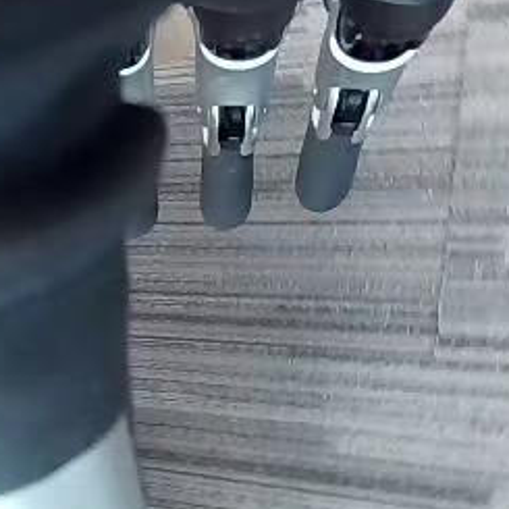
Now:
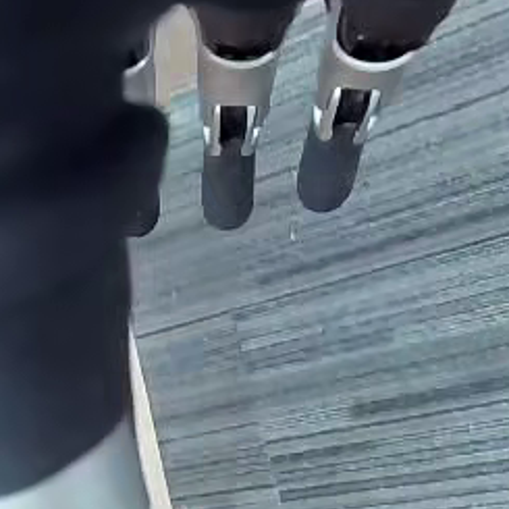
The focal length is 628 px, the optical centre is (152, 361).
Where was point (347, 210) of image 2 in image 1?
hidden
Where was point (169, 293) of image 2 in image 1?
out of view
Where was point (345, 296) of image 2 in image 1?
hidden
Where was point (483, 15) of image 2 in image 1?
hidden
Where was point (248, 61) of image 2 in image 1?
on the gripper
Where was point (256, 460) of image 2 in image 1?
out of view
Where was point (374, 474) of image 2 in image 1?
hidden
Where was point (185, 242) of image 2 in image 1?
out of view
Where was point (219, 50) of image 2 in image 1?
on the gripper
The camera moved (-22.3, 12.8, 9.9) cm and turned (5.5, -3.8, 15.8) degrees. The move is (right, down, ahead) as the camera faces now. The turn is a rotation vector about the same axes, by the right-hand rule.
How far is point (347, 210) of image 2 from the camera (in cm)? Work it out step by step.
Same point in image 1: hidden, so can't triangulate
Depth by eye ≈ 58.3 cm
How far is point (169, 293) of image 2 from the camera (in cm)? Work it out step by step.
Same point in image 1: out of view, so can't triangulate
Depth by eye ≈ 66.5 cm
